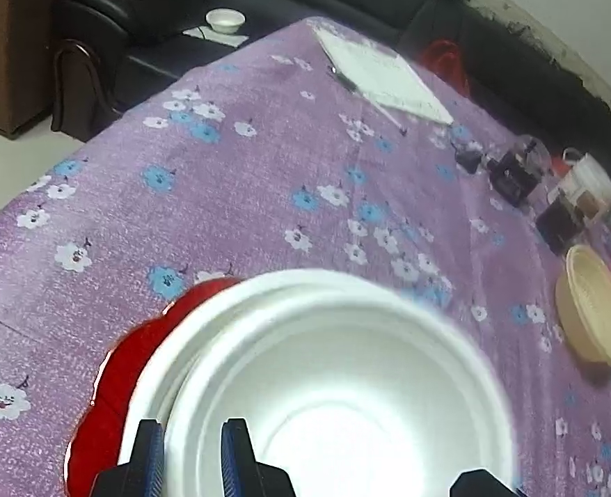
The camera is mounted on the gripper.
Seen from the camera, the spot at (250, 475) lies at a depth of 8.8 cm.
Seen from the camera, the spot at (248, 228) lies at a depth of 29.4 cm.
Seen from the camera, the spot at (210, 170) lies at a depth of 31.4 cm.
